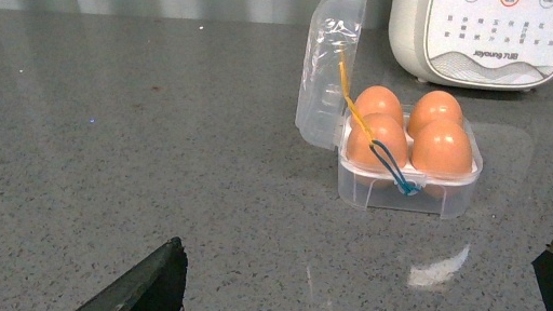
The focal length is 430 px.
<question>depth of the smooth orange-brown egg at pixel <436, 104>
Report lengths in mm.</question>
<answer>329 mm</answer>
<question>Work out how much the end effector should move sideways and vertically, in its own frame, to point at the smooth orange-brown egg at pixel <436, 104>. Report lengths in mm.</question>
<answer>79 mm to the right and 56 mm down</answer>
